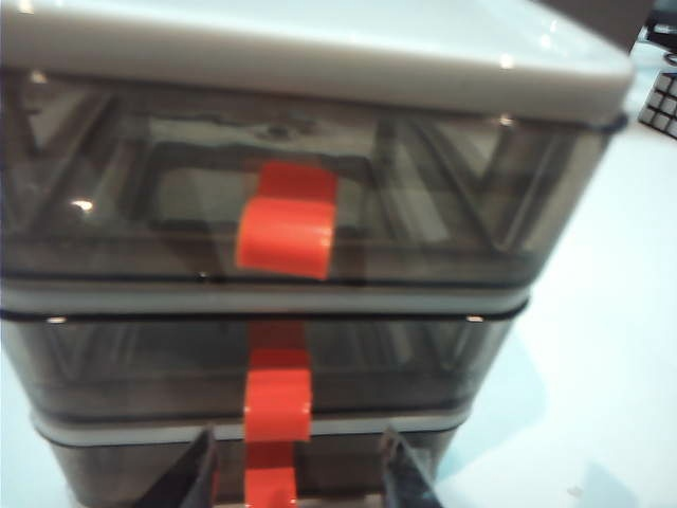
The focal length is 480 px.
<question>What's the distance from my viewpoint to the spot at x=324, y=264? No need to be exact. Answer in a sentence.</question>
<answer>The z-distance from the camera to the spot at x=324, y=264 is 9cm.</answer>
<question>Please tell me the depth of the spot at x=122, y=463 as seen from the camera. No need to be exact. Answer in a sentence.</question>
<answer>The range from the camera to the spot at x=122, y=463 is 15cm.</answer>
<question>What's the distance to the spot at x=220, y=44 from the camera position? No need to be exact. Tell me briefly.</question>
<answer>The spot at x=220, y=44 is at a depth of 8cm.</answer>
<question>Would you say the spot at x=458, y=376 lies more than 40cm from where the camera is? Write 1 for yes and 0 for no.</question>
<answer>0</answer>
